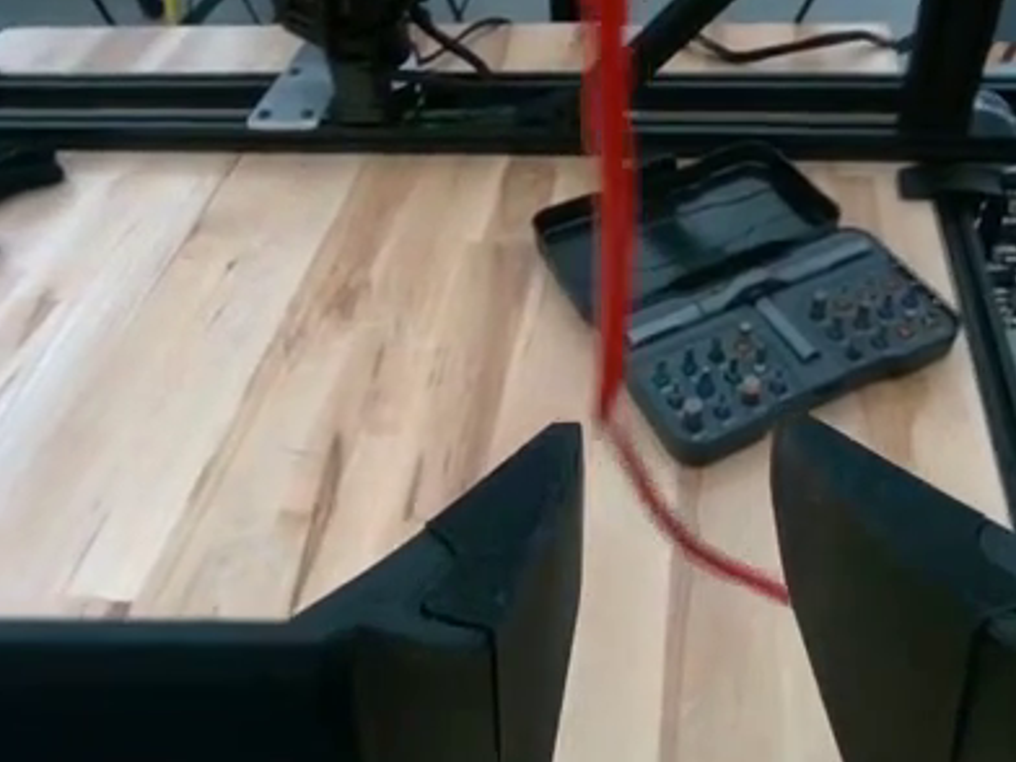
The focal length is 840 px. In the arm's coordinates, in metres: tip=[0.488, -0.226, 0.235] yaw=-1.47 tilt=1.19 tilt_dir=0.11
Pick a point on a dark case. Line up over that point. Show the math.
Dark case: at (745, 294)
Spot straight below the gripper: below the image
Offset right in the image ≈ 0.051 m
Offset up in the image ≈ 0.254 m
Image right, in the arm's axes = (cos(yaw), sin(yaw)) = (cos(-1.47), sin(-1.47)) = (0.101, -0.995)
Image up, in the arm's axes = (-sin(yaw), cos(yaw)) = (0.995, 0.101)
Move = offset right × image right + offset up × image up = 0.051 × (0.101, -0.995) + 0.254 × (0.995, 0.101) = (0.258, -0.025) m
Goal = tip + move = (0.488, -0.226) + (0.258, -0.025) = (0.746, -0.251) m
Length of the move = √(0.258² + (-0.025)²) = 0.259 m
Lined up before the move (within 0.02 m)? 0.259 ≥ 0.02, so no
